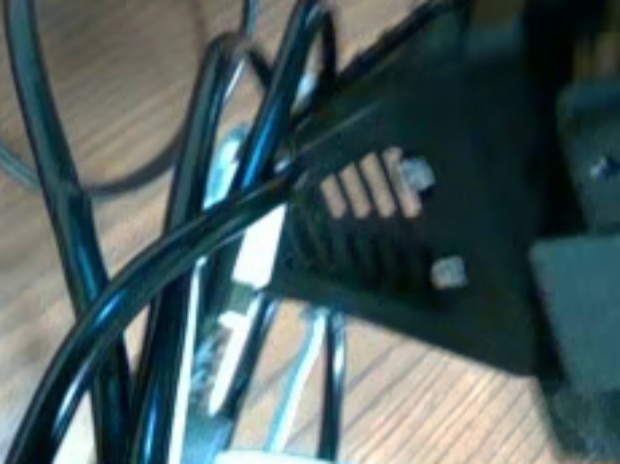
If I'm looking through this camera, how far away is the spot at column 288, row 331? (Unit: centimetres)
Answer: Approximately 32.1cm
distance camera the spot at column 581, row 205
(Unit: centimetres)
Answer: Approximately 12.9cm
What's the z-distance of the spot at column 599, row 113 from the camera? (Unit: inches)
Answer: Approximately 4.7in
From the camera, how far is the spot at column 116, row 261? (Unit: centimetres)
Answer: Approximately 28.7cm
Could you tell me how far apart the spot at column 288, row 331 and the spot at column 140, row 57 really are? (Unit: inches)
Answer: Approximately 4.4in
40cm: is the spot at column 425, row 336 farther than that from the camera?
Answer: No
